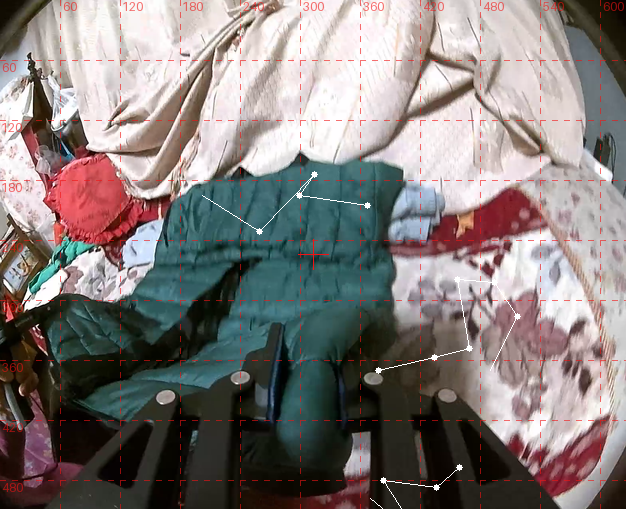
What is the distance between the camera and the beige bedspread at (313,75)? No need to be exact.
About 418 millimetres.
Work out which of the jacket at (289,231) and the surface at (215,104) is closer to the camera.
The jacket at (289,231).
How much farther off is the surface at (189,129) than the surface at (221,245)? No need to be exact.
About 153 millimetres.
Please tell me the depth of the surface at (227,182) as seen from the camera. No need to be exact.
About 432 millimetres.
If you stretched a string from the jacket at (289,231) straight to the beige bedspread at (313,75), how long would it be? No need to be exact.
About 359 millimetres.
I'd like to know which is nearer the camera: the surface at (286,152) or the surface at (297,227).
The surface at (297,227).
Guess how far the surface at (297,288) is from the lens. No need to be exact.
About 302 millimetres.
